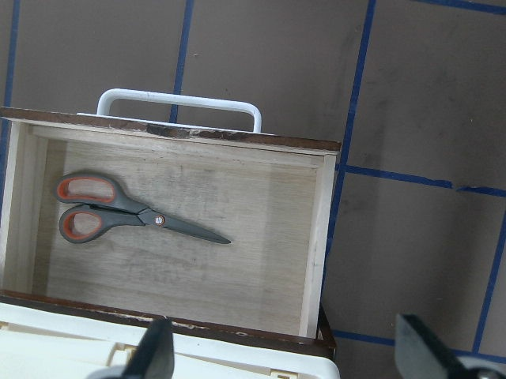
forward distance from the jaw tips along the tool axis to the scissors at (115, 209): 23.9 cm
required lateral move for the scissors at (115, 209): left
